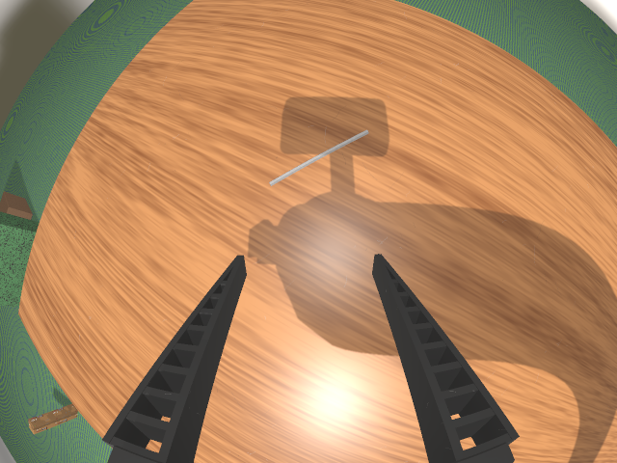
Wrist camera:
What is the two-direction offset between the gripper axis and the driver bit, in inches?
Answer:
0.3 right / 1.5 up
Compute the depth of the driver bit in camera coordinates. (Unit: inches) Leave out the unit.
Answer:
6.7
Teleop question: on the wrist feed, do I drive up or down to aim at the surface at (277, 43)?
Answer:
up
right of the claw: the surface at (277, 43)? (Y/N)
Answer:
N
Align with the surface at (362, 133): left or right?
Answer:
right
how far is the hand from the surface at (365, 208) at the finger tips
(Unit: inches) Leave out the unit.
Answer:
2.5
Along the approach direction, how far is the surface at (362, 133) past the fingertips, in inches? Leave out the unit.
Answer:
3.2
